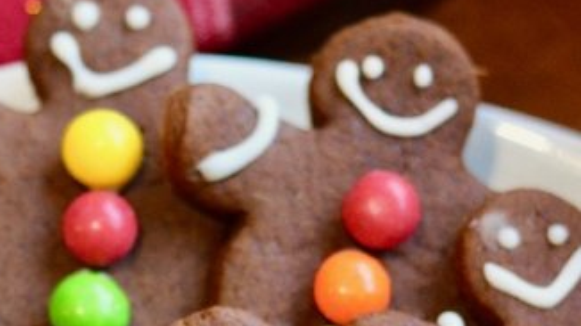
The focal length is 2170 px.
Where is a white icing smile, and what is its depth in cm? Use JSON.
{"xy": [111, 77], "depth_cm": 37.8}
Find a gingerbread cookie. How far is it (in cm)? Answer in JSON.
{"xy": [34, 184], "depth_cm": 37.7}
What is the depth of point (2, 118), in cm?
38.0
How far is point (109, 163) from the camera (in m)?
0.370
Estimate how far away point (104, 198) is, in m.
0.369
